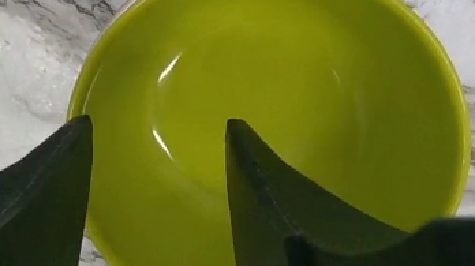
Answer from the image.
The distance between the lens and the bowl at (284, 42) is 18.8 cm.
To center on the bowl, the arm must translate right.
